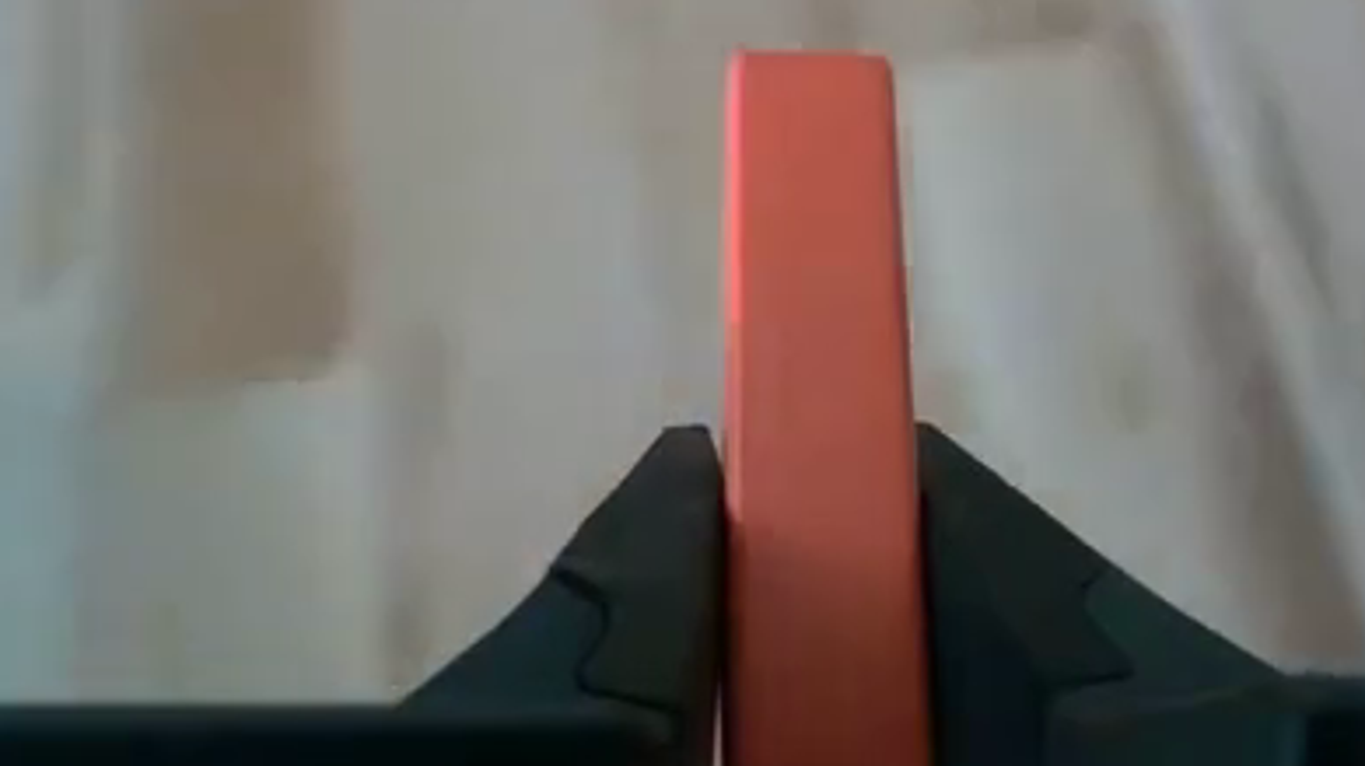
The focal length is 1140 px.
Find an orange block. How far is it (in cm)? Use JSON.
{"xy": [824, 694], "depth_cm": 7.9}
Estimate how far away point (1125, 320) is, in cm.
16.4
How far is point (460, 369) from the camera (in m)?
0.169
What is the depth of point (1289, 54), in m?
0.176
